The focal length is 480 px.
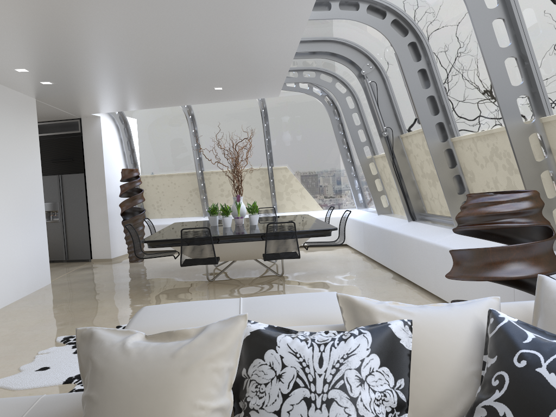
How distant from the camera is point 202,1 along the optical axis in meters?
3.99

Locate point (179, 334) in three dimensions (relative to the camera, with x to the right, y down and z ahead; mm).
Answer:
(-311, 398, 1527)

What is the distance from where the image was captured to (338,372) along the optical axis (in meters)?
1.37

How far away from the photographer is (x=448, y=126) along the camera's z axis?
16.8 feet

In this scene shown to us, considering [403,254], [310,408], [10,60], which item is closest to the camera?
[310,408]

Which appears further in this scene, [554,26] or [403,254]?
[403,254]

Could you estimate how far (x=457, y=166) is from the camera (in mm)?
5146

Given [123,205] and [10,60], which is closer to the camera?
[10,60]

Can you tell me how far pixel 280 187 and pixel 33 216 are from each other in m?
4.89

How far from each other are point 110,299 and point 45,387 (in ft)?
9.11

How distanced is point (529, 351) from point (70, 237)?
981 cm

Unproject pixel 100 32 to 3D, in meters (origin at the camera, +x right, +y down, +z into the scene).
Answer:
(-1.69, -1.68, 4.59)

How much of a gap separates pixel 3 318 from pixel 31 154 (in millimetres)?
2748

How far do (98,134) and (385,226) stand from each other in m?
5.99

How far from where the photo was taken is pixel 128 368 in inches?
55.3

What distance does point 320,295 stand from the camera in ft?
7.12

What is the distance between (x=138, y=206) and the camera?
35.3 feet

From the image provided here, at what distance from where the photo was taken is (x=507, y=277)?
2678 mm

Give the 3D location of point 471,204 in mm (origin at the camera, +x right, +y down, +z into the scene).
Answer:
(1160, -21, 2885)

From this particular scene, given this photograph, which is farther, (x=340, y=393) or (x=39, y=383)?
(x=39, y=383)

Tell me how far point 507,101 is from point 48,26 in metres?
3.95

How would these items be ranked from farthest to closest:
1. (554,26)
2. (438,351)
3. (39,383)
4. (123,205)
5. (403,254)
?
(123,205) > (403,254) > (39,383) > (554,26) > (438,351)

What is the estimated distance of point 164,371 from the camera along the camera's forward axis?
1.37 metres
